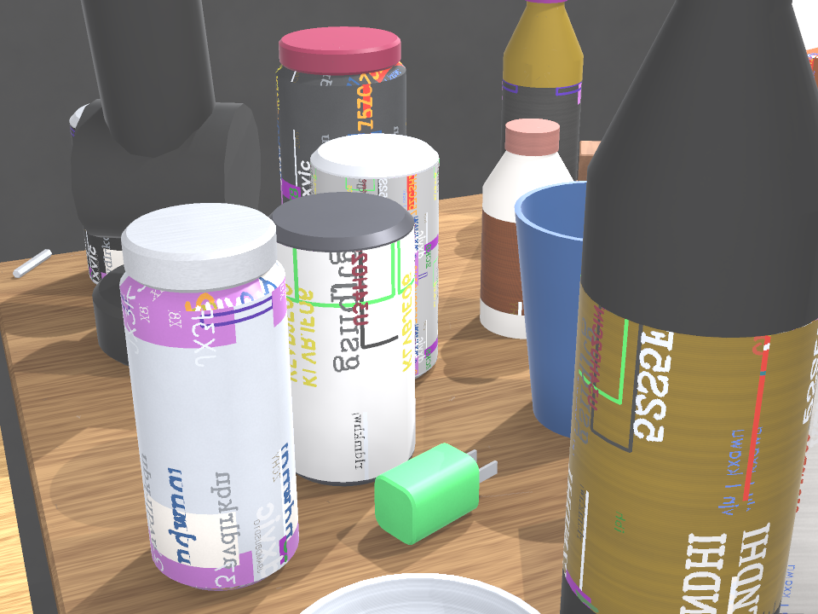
measured depth of the jar seen at (211, 392) - 42.0 cm
estimated depth of the can seen at (349, 333) - 49.5 cm
distance from camera to the plug seen at (429, 492) - 48.3 cm
